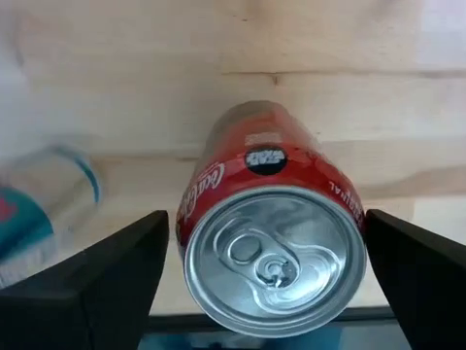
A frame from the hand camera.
range to the silver-and-blue can at (16, 219) from gripper tips: 115 millimeters
gripper tip distance to the red can at (269, 244): 14 millimeters
